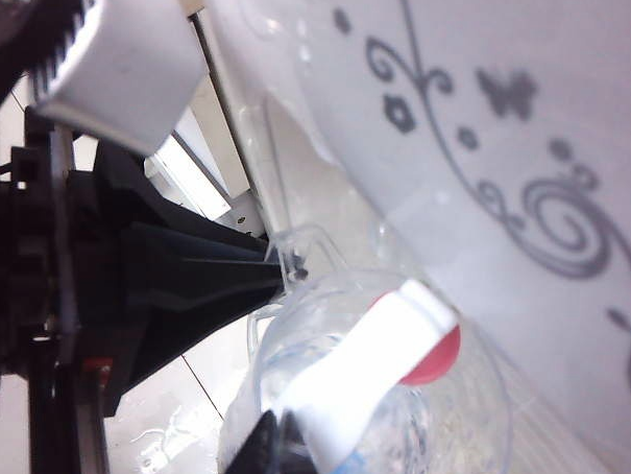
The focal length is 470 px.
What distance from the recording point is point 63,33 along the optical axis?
7.3cm

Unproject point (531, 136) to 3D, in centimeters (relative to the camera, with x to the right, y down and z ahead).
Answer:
(2.2, -1.0, 4.9)

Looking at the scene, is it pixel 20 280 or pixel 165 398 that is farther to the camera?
pixel 165 398

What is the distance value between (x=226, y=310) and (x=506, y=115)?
0.441 ft

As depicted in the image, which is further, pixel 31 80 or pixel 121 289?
pixel 121 289

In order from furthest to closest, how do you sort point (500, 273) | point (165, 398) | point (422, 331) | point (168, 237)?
1. point (165, 398)
2. point (168, 237)
3. point (422, 331)
4. point (500, 273)

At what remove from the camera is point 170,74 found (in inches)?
3.26

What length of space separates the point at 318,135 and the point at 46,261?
7.8 cm

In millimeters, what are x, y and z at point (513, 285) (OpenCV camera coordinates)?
(28, 7, 68)

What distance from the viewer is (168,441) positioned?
77.8 cm

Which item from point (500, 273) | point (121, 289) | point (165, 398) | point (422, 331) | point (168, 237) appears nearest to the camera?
point (500, 273)

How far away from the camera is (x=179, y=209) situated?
0.167 m

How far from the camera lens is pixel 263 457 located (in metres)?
0.082

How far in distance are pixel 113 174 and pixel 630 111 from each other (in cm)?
14.3

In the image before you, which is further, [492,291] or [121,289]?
[121,289]

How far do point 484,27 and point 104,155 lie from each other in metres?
0.136

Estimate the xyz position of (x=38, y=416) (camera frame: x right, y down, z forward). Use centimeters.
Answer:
(-6.8, 4.4, 11.6)

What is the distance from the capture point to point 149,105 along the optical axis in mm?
84

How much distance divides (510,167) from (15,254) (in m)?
0.118

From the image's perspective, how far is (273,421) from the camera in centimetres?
9.1

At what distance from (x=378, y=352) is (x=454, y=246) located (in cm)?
3.5

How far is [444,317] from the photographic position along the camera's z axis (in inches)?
4.10

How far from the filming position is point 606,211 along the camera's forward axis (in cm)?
4.7
